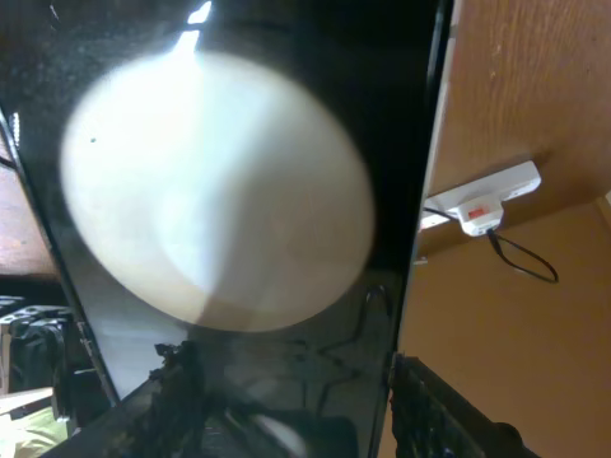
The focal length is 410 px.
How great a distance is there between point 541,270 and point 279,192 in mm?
900

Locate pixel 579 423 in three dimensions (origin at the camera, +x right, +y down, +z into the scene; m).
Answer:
(0.500, 0.354, 0.744)

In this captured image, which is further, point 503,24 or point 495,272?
point 495,272

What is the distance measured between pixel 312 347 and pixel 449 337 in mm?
846

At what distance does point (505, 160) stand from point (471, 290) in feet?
1.483

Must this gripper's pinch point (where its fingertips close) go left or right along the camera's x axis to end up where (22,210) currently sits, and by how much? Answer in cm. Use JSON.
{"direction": "left", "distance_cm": 21.3}

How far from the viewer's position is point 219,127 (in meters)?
0.074

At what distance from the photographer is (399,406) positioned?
92 mm

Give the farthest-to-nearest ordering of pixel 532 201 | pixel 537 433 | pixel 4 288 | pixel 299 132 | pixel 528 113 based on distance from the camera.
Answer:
pixel 537 433
pixel 532 201
pixel 4 288
pixel 528 113
pixel 299 132

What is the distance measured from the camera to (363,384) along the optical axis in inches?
3.83

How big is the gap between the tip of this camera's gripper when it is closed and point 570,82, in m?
0.373

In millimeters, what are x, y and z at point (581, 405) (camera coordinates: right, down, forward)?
(507, 324, 750)

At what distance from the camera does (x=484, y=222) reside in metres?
0.496

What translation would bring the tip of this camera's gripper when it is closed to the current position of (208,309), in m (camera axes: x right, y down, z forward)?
(-0.022, -0.015, 0.000)

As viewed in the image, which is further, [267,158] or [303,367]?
[303,367]

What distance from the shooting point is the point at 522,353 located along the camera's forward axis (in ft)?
2.640

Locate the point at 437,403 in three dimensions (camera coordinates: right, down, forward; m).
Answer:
(0.022, 0.030, 0.070)

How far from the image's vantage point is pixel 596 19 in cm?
27.6

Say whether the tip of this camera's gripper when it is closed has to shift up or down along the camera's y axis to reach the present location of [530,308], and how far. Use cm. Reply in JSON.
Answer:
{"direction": "down", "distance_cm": 12.5}

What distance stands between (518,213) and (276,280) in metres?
0.778

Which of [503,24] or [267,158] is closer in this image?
[267,158]

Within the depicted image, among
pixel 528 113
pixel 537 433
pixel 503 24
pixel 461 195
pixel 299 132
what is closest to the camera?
pixel 299 132

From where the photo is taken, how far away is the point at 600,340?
0.766m

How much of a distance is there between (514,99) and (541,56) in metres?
0.054

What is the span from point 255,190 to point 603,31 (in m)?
0.334

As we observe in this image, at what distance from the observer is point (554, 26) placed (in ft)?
0.889

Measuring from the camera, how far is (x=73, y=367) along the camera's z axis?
0.509m
